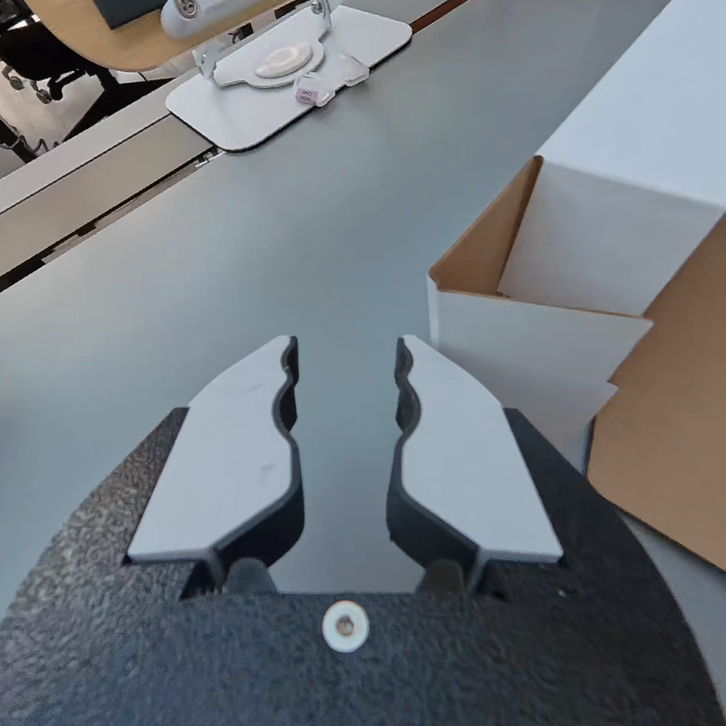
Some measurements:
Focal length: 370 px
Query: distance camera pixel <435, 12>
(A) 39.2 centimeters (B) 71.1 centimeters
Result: A
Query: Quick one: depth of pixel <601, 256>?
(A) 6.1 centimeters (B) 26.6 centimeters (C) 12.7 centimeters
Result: C
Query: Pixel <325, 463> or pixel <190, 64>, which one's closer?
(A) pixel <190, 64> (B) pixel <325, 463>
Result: B
